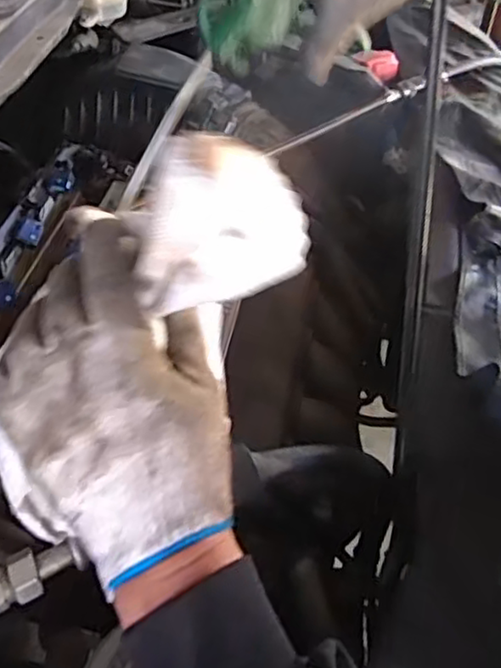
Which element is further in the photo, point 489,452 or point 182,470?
point 489,452

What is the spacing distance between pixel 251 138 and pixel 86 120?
25.4 centimetres

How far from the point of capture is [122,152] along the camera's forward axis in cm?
95.2

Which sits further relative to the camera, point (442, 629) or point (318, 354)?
point (318, 354)

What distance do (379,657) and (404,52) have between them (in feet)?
2.528

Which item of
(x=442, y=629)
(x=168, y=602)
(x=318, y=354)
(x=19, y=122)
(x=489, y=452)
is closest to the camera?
(x=168, y=602)

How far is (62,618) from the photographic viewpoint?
58.3 centimetres

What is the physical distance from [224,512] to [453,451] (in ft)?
0.748

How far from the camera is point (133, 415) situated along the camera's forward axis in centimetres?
33.7

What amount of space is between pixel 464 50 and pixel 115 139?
540 millimetres

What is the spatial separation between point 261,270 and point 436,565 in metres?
0.249

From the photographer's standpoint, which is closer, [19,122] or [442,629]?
[442,629]

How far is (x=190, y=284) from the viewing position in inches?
14.41

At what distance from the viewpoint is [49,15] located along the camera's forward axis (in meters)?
0.857

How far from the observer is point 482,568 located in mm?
483

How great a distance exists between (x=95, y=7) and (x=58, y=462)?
2.805 feet

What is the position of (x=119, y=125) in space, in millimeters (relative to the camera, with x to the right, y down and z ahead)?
(-192, -306, 940)

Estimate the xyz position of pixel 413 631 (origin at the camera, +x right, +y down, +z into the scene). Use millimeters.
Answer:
(99, 177, 457)

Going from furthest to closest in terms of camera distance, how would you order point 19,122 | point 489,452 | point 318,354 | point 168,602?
point 19,122
point 318,354
point 489,452
point 168,602

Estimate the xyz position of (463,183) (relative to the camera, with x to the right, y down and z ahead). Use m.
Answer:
(0.223, -0.162, 0.707)

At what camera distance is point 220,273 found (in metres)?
0.366

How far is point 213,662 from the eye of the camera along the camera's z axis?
31.5cm

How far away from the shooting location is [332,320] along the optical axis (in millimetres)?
801
